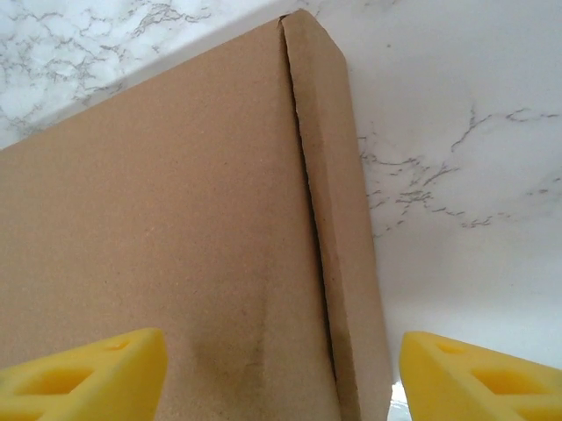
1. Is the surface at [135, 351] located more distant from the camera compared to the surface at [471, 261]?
No
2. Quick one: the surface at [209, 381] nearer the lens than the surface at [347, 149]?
Yes
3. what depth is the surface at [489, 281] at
14.0 cm
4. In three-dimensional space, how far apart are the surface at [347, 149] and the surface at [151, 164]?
8.0 cm
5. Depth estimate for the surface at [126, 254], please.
13.8 cm
